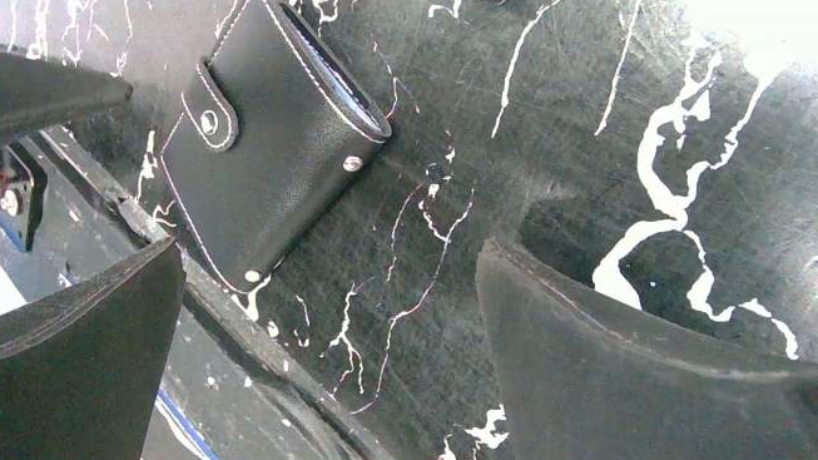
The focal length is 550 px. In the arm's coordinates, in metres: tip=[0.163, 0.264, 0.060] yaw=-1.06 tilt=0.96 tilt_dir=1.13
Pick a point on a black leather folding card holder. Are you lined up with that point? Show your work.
Black leather folding card holder: pixel (281, 130)
Where the gripper would land, going straight down: (419, 216)
Error right in the picture ≈ -0.048 m
Error up in the picture ≈ 0.028 m
Picture right, in the arm's axes = (cos(yaw), sin(yaw)) = (cos(-1.06), sin(-1.06)) = (0.489, -0.872)
Picture up, in the arm's axes = (-sin(yaw), cos(yaw)) = (0.872, 0.489)
Move = error right × picture right + error up × picture up = -0.048 × (0.489, -0.872) + 0.028 × (0.872, 0.489) = (0.001, 0.056) m
Goal = tip + move = (0.163, 0.264) + (0.001, 0.056) = (0.164, 0.320) m
Distance to move = √(0.001² + 0.056²) = 0.056 m
Lined up (within 0.02 m)? 0.056 ≥ 0.02, so no
